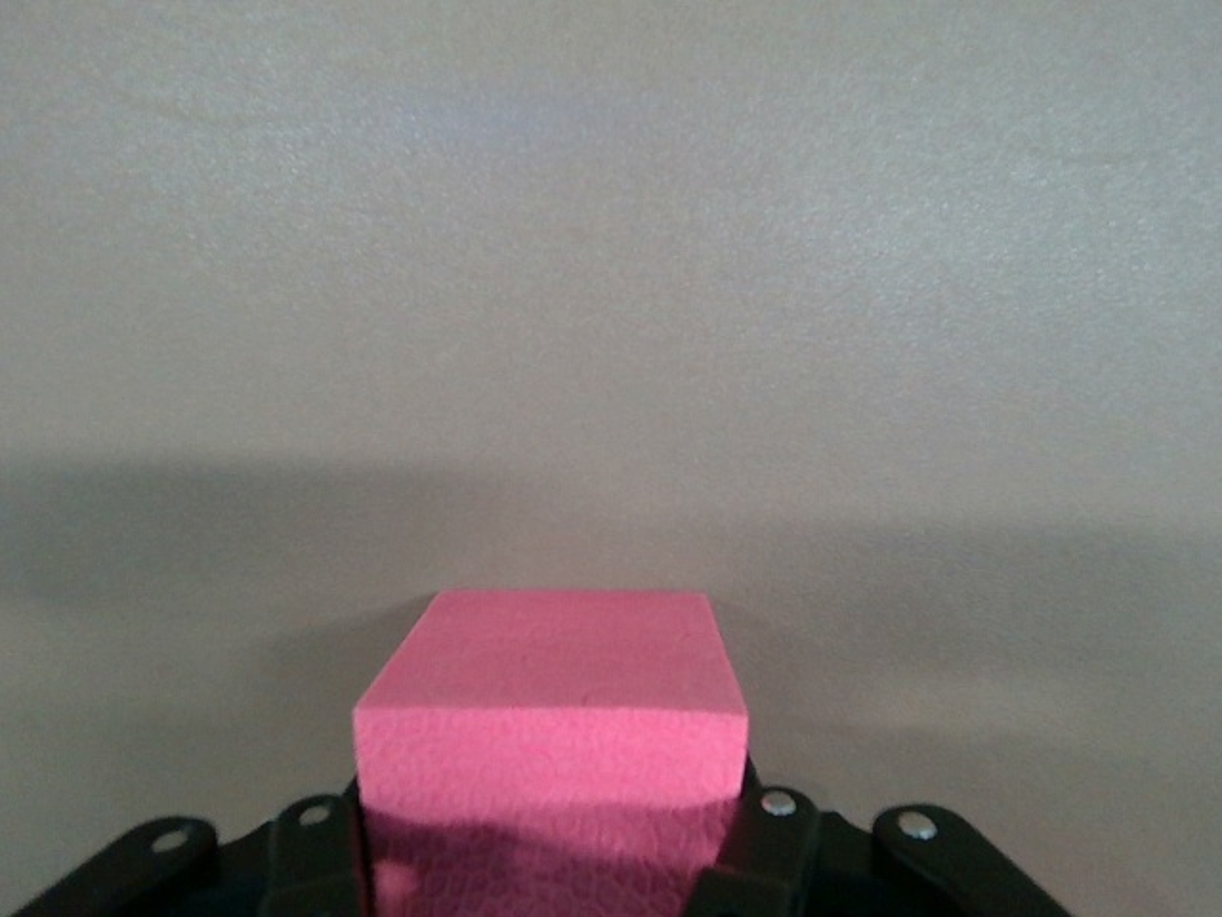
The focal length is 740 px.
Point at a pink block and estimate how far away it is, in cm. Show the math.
Pixel: (554, 736)
Edges: (358, 754), (745, 754)
Apparent size = 745 - 358 = 387 px
True size ~ 5.7 cm
Distance from the camera = focal length * true size / apparent size = 740 * 5.7 / 387 = 10.9 cm
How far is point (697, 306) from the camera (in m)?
0.160
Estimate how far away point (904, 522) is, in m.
0.167
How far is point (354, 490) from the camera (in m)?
0.166
